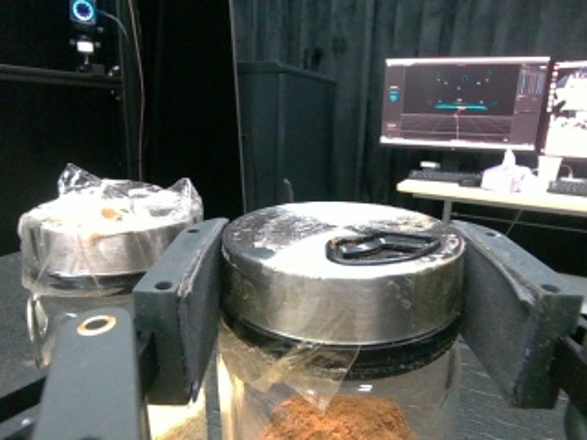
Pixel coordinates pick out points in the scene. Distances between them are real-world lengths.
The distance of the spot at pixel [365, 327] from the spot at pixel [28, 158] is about 5 ft.
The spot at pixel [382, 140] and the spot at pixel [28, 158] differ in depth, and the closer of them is the spot at pixel [28, 158].
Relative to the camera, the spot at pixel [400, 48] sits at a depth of 6 ft.
